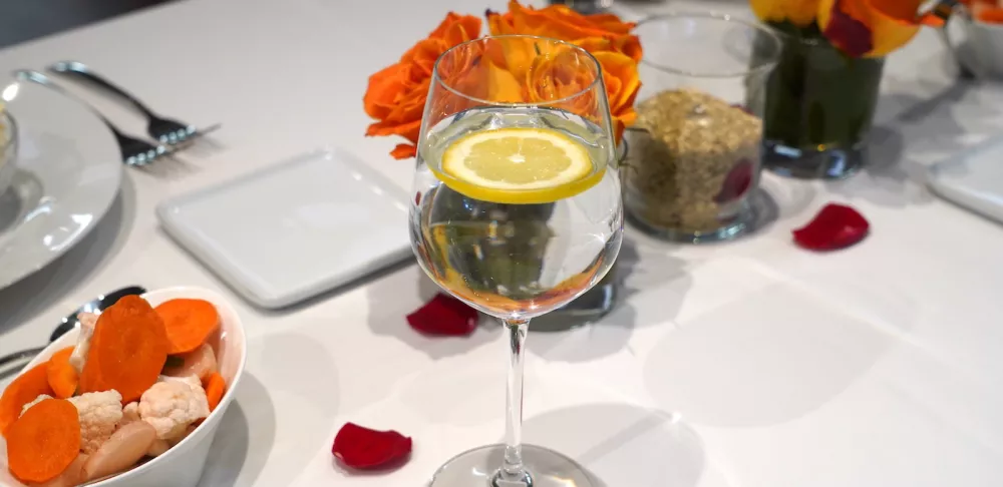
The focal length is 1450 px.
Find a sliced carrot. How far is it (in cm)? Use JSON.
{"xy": [125, 350], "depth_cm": 66.3}
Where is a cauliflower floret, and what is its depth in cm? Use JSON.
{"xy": [174, 406], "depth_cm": 64.5}
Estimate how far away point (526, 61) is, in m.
0.651
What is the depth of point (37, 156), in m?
0.881
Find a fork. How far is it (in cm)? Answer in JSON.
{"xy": [153, 119], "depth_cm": 95.7}
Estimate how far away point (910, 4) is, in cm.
83.7
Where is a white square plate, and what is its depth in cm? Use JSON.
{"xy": [293, 226], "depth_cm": 84.7}
